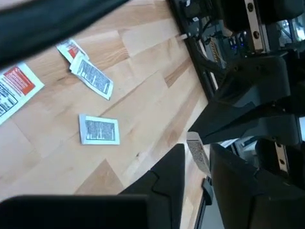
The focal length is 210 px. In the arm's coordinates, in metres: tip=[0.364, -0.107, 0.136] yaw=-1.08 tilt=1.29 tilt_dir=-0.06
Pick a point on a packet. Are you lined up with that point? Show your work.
Packet: at (195, 145)
Spot straight below the gripper: (35, 191)
Error right in the picture ~ 0.027 m
Error up in the picture ~ 0.021 m
Picture right, in the arm's axes = (cos(yaw), sin(yaw)) = (cos(-1.08), sin(-1.08)) = (0.471, -0.882)
Picture up, in the arm's axes = (-sin(yaw), cos(yaw)) = (0.882, 0.471)
Move = error right * picture right + error up * picture up = 0.027 * (0.471, -0.882) + 0.021 * (0.882, 0.471) = (0.031, -0.014) m
Target = tip + move = (0.364, -0.107) + (0.031, -0.014) = (0.395, -0.121) m
Length of the move = sqrt(0.031**2 + (-0.014)**2) = 0.034 m
Lined up (within 0.02 m)? 0.034 >= 0.02, so no
